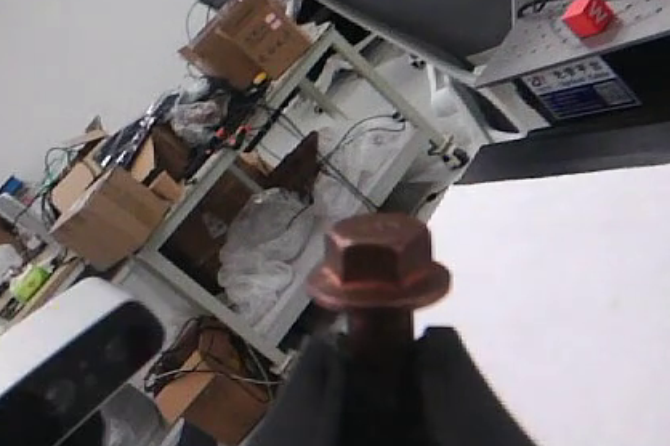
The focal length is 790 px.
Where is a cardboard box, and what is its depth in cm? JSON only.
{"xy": [226, 406], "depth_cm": 260.7}
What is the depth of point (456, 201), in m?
0.914
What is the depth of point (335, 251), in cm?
10.6
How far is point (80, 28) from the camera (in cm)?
457.2
